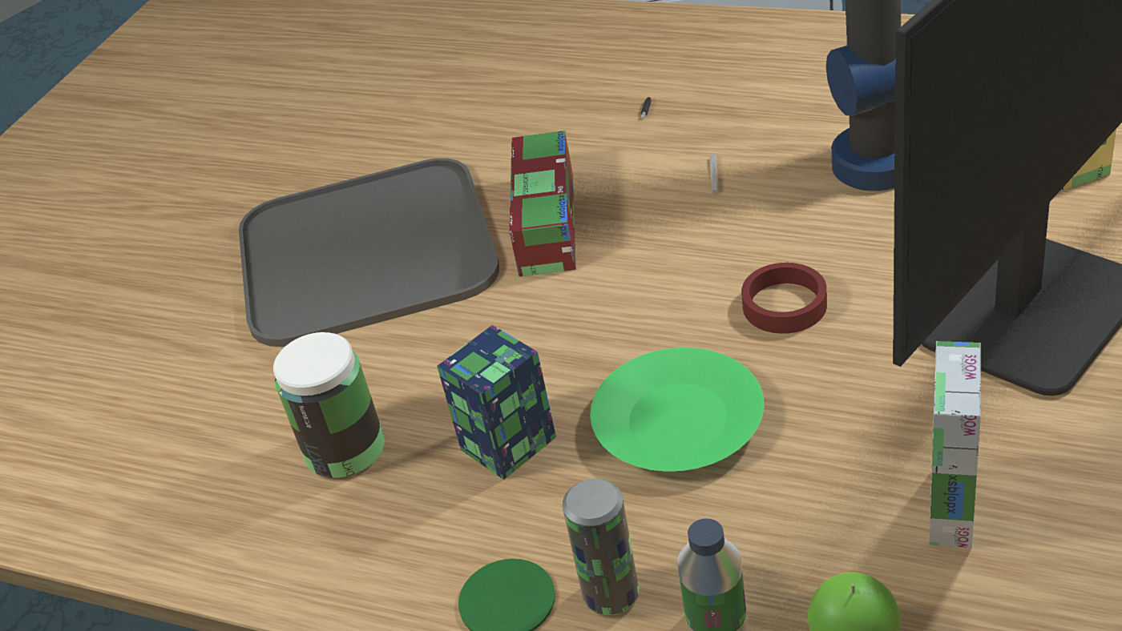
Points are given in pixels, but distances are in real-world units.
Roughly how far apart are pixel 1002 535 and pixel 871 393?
0.710 feet

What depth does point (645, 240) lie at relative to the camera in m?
1.680

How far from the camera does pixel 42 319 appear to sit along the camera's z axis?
1742 millimetres

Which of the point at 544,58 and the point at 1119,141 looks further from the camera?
the point at 544,58

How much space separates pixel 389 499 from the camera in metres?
1.422

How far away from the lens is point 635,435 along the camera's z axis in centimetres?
143.3

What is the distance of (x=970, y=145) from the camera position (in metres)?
1.195

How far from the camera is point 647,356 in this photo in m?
1.496

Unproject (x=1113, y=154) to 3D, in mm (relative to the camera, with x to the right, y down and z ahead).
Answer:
(662, -193, 1670)

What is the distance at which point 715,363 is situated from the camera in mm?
1478

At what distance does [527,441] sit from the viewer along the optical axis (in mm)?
1421

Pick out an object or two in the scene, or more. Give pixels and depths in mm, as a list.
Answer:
- jar (328, 404): 1382 mm

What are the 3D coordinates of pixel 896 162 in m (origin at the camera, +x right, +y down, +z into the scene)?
(0.268, -0.122, 1.112)

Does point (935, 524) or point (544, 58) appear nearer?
point (935, 524)

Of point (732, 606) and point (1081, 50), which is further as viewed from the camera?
point (1081, 50)

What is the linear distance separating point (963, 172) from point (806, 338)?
0.350 meters

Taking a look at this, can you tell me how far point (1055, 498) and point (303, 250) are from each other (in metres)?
0.949

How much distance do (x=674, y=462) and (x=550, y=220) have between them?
0.372 m
